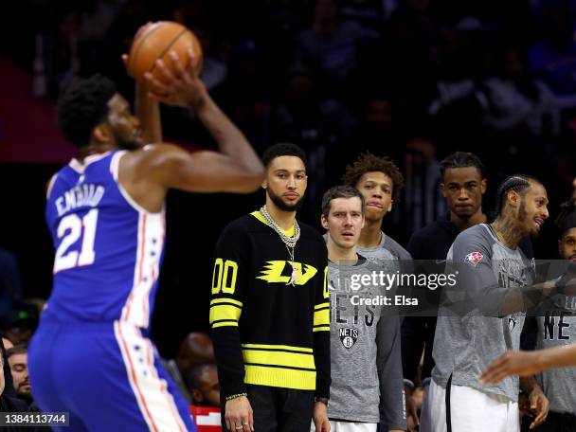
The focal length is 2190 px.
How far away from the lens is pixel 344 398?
12016mm

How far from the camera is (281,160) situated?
39.1 ft

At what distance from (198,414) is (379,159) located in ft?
6.36

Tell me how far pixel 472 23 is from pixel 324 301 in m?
12.7

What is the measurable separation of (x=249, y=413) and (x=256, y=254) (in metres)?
0.99

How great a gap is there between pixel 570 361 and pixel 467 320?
3564 millimetres

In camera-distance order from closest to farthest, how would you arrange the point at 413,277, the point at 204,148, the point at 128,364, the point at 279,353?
the point at 128,364 → the point at 279,353 → the point at 413,277 → the point at 204,148

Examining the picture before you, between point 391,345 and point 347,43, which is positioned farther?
point 347,43

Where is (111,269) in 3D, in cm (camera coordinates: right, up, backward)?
(-69, -21, -858)

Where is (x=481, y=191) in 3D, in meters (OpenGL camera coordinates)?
(1.19, 0.15, -13.45)

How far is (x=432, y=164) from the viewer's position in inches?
754

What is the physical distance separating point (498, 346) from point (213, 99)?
28.7ft

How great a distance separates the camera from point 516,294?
1162 cm

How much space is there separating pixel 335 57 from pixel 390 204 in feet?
30.9

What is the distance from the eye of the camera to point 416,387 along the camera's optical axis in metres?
14.6

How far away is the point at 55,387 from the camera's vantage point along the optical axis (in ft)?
27.7

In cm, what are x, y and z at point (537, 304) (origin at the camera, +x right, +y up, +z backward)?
(141, -50, -1239)

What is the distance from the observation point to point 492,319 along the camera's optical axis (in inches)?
474

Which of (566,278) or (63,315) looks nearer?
(63,315)

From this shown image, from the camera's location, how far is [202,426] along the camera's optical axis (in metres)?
13.4

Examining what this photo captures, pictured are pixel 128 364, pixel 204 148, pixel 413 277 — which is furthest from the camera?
pixel 204 148

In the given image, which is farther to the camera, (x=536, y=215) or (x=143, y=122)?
(x=536, y=215)

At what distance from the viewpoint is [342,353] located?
12.2 metres
